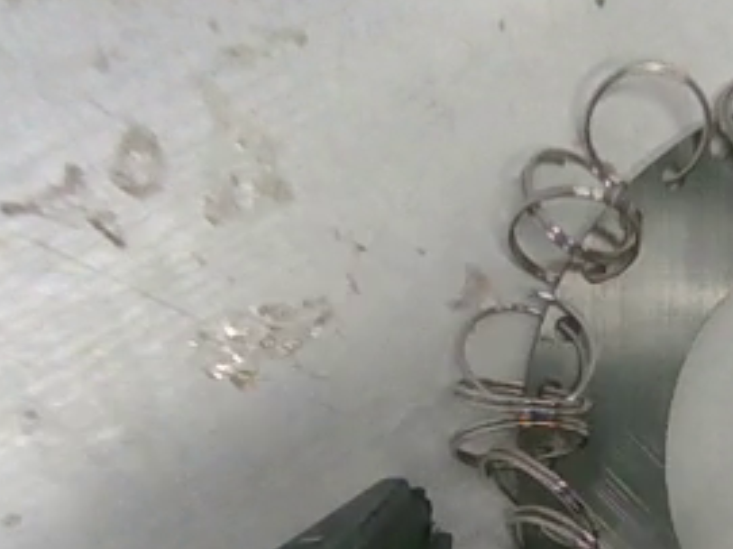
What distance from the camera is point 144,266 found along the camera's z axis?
19.5cm

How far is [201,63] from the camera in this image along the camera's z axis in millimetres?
200

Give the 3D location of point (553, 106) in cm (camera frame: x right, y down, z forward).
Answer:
(3.3, -2.9, 20.7)

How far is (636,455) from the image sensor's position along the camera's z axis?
0.665 feet

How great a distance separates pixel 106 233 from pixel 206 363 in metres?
0.02

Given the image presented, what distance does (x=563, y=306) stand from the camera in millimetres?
204

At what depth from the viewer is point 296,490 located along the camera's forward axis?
19.4 centimetres

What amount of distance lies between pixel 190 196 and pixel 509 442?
65mm

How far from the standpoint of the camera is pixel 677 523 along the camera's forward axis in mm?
203

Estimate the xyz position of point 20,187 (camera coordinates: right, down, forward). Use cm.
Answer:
(-4.9, -1.2, 19.4)

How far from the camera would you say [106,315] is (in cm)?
19.3

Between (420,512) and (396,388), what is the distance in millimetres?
61

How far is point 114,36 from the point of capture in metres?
0.20

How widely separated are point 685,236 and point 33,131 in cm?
10.7

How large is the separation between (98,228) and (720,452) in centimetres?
11.0

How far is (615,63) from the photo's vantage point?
0.689 feet

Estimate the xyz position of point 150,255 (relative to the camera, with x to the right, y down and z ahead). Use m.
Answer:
(-0.032, -0.002, 0.195)
